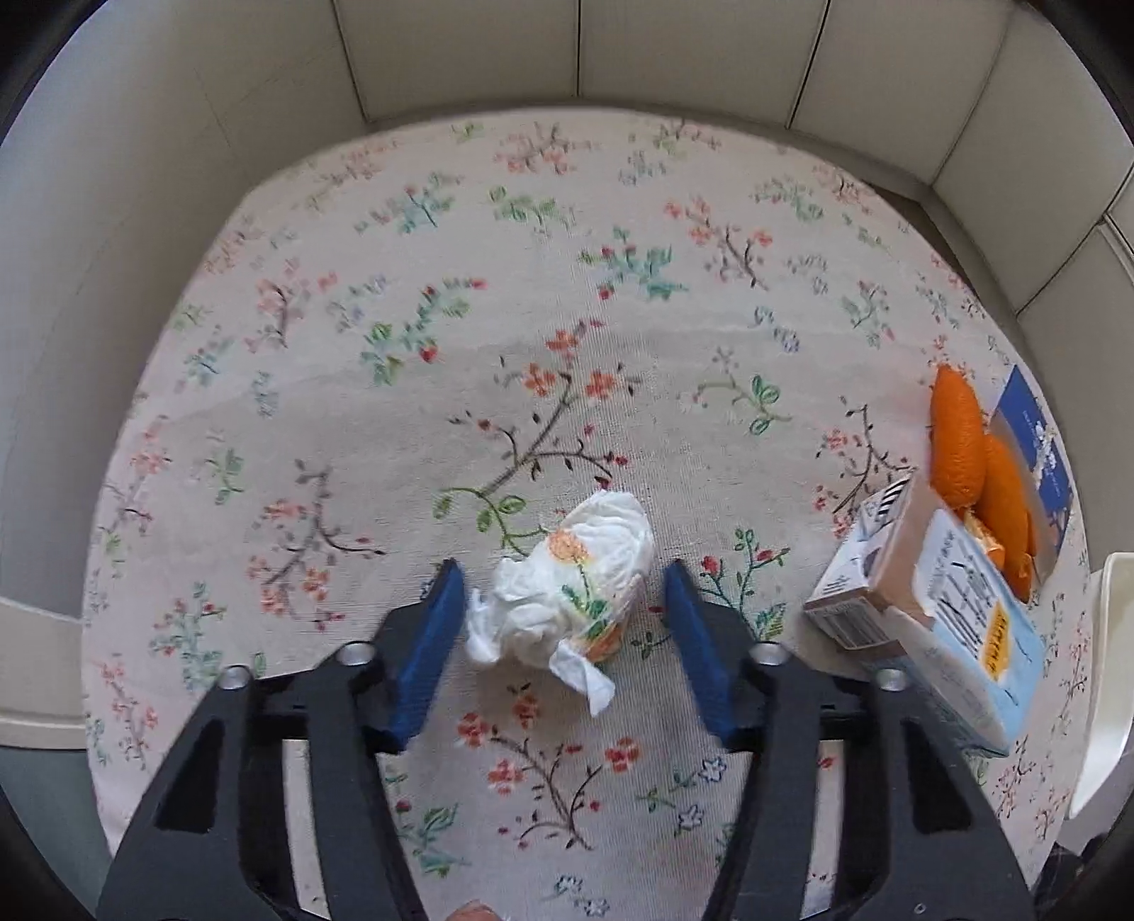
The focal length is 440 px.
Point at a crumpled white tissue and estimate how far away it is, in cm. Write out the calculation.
Position in the image: (568, 589)
Edge pixels: (494, 572), (630, 609)
Apparent size = √((630 - 494)² + (609 - 572)²) = 141 px
True size ≈ 3.5 cm
Distance from the camera = focal length × true size / apparent size = 440 × 3.5 / 141 = 10.9 cm
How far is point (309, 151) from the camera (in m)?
0.45
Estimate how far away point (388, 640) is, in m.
0.08
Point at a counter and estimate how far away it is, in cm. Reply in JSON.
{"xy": [213, 397], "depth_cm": 14.4}
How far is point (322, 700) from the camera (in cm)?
6.0
